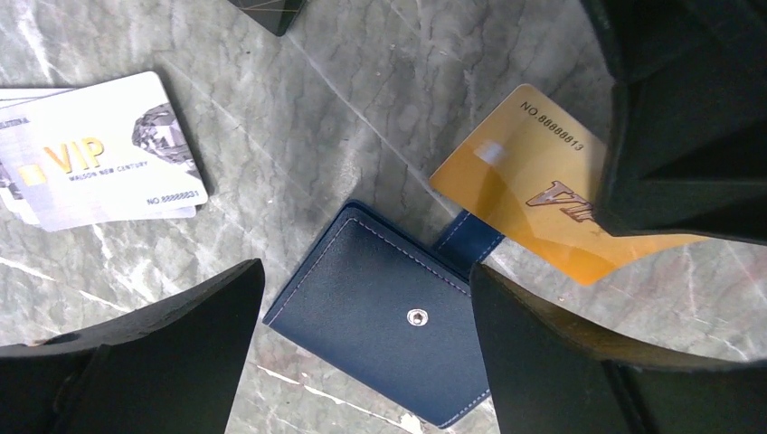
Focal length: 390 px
Operator: Is the thin orange-gold card to the left or right of the gripper in the image?
Robot: right
Operator: Taking the thin orange-gold card as the reference point, is the wallet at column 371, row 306 to the right or to the left in the picture?
Robot: left
Operator: Would advancing the gripper 0.008 m along its pointing direction leave the fingertips short of the point level with the thin orange-gold card?
Robot: yep
Operator: The thin orange-gold card won't move. To reach it, does the wallet go up or down in the image?
Robot: up
